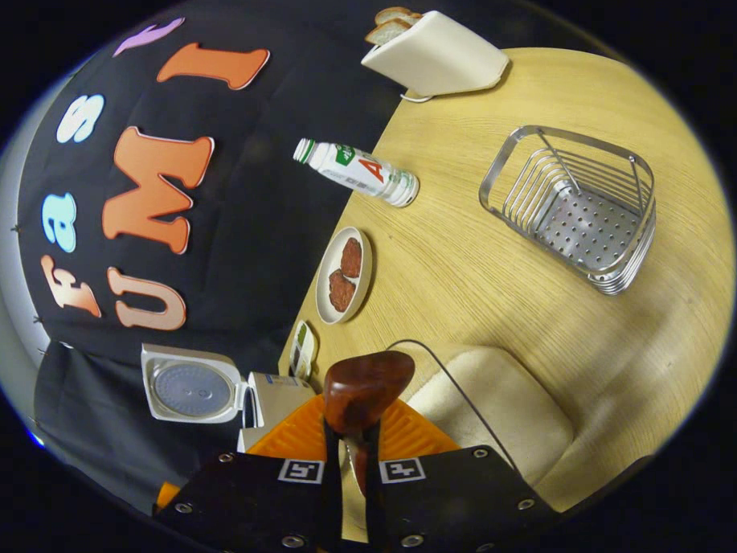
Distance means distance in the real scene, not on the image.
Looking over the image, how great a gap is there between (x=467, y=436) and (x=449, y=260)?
22.1 cm

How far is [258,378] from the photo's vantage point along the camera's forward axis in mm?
417

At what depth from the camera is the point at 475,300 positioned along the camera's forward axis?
0.838ft

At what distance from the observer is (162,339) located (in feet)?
2.33

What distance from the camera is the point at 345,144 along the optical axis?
59.6cm

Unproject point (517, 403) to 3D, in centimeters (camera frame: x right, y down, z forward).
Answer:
(12.0, 11.2, 15.5)

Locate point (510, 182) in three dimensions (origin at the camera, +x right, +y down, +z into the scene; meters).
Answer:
(0.160, -0.118, 0.237)

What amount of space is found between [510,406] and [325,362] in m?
0.43

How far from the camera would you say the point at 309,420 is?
9.5 centimetres

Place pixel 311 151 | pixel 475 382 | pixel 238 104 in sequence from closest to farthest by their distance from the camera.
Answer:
pixel 475 382 → pixel 311 151 → pixel 238 104

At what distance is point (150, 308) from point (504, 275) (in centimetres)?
95.9

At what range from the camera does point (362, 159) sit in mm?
319

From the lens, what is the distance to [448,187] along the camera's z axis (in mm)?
327

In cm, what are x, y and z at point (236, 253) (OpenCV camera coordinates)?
(-38.4, -7.7, 67.9)

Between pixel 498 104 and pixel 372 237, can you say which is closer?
pixel 498 104

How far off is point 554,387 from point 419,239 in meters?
0.27

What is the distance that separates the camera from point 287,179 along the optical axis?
2.015 ft

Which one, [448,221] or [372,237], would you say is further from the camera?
[372,237]

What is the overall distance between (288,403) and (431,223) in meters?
0.40

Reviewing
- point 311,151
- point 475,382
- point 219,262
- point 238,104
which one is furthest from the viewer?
point 219,262

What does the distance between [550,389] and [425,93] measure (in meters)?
0.51

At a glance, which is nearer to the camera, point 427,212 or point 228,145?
point 427,212

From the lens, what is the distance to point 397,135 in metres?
0.49
